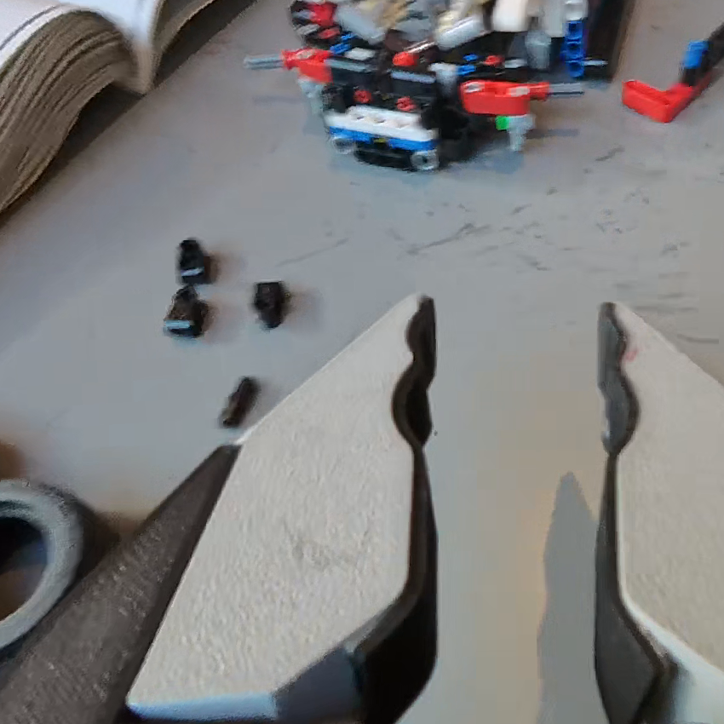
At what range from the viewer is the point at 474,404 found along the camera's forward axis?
198 mm

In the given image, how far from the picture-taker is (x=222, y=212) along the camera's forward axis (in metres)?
0.26

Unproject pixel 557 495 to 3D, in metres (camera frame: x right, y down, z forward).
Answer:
(0.053, 0.036, 0.177)

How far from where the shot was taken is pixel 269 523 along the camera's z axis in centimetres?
8.6

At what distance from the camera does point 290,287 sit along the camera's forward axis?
0.768 feet

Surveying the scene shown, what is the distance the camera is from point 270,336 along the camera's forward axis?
224 millimetres

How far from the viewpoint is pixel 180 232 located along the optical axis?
0.839 ft

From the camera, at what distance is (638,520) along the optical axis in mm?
77

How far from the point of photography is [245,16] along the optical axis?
0.33 metres

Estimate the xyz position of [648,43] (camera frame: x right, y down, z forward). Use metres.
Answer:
(0.127, -0.141, 0.284)

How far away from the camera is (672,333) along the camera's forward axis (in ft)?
0.65

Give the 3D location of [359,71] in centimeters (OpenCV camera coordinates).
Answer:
(0.2, -9.9, 24.1)
